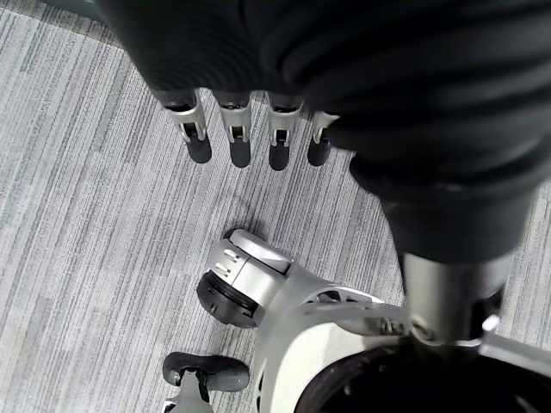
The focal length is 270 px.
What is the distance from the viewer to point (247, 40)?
6.1cm

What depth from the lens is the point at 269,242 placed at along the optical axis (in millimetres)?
627

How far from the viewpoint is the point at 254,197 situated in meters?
0.626

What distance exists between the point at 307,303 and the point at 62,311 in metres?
0.592

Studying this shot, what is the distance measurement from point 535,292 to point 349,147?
99.1cm

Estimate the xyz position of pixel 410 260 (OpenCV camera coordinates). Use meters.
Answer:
(0.039, 0.012, 0.081)

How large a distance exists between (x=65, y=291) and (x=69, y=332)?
3.42 inches

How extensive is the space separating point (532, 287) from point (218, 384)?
0.870 meters

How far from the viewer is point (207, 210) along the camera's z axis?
1.994ft

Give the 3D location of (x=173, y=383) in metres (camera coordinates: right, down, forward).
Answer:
(-0.225, 0.340, 0.561)

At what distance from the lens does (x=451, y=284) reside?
0.078 metres

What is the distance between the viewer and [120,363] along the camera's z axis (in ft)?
1.878

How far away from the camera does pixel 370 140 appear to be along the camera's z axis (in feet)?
0.205

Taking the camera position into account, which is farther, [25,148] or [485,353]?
[25,148]

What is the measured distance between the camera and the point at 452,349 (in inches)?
4.23

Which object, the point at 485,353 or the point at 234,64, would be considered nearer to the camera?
the point at 234,64
